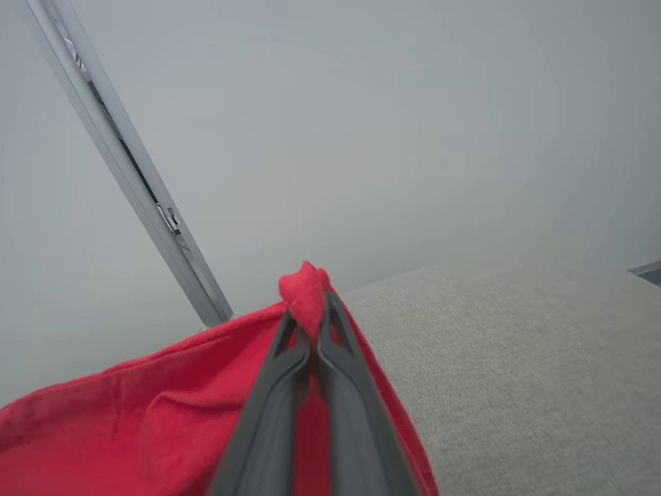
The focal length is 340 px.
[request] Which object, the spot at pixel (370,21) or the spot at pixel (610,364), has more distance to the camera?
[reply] The spot at pixel (370,21)
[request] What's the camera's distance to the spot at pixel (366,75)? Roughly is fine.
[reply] 56 cm
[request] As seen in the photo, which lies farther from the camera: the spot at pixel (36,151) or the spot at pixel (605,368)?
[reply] The spot at pixel (36,151)
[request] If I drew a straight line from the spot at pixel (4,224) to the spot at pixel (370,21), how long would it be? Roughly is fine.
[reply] 76 cm
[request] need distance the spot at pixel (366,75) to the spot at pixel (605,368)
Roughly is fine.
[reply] 51 cm
